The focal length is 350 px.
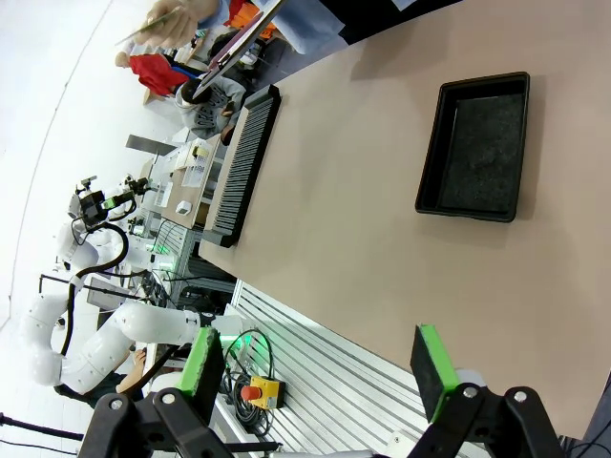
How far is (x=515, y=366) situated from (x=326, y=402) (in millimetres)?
503

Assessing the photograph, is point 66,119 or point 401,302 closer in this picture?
point 401,302

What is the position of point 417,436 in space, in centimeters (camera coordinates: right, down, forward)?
(18.8, 33.8, 49.0)

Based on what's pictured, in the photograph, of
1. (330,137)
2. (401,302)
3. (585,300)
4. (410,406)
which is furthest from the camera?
(330,137)

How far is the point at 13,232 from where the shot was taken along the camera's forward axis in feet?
11.084

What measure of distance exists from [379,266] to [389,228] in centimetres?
5.8

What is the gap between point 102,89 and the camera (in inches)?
147.91

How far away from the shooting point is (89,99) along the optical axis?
3.687 m

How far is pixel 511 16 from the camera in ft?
1.200

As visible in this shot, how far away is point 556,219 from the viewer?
292mm

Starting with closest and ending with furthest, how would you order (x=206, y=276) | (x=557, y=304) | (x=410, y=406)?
(x=557, y=304)
(x=410, y=406)
(x=206, y=276)

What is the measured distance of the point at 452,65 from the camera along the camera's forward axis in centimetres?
45.1

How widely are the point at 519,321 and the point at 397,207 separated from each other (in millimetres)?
244

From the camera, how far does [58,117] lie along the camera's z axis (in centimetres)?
350.0

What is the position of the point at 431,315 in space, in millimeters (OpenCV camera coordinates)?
(155, 98, 398)

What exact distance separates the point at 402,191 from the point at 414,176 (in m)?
0.029

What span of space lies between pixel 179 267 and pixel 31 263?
3.266 metres

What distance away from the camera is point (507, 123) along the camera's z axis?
1.148 ft

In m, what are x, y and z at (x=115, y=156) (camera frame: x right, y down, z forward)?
(-2.569, -1.084, 4.047)

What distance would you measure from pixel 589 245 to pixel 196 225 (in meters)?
1.984

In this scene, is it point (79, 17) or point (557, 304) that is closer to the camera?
point (557, 304)

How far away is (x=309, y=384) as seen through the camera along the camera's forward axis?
0.765 metres

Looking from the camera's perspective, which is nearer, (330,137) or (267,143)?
(330,137)
